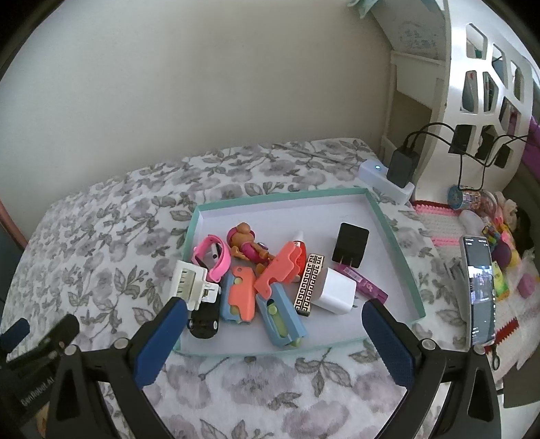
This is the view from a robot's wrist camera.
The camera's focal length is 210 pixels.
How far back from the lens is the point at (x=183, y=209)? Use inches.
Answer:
I'd estimate 15.1 in.
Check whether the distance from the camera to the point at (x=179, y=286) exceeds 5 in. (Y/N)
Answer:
Y
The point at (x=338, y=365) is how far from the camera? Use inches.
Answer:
7.1 in, roughly.
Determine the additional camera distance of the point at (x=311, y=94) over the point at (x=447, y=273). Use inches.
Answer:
Around 9.7 in, I think.
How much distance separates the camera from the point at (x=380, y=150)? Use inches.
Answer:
Approximately 22.7 in.
